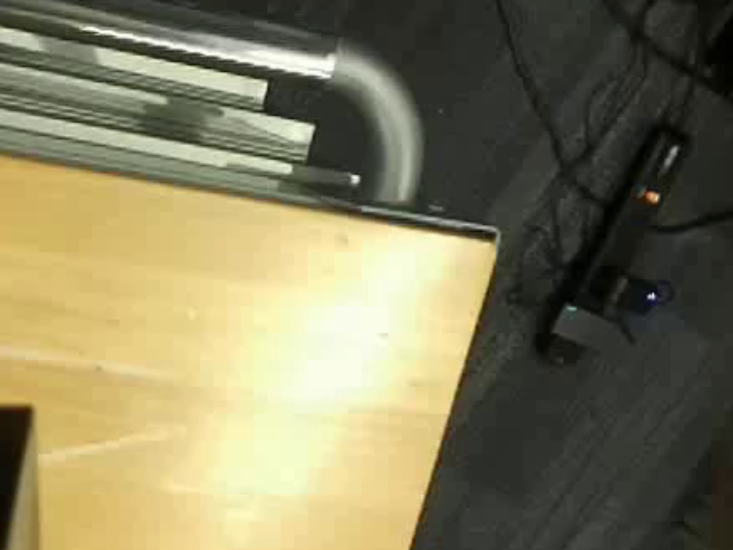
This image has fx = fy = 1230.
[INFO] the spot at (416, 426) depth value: 0.49 m
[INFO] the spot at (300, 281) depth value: 0.46 m
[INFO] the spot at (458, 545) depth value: 1.51 m
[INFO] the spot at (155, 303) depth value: 0.44 m
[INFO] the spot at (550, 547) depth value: 1.55 m
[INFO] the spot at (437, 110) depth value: 1.37 m
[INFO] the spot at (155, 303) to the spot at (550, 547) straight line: 1.20 m
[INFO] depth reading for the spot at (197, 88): 0.45 m
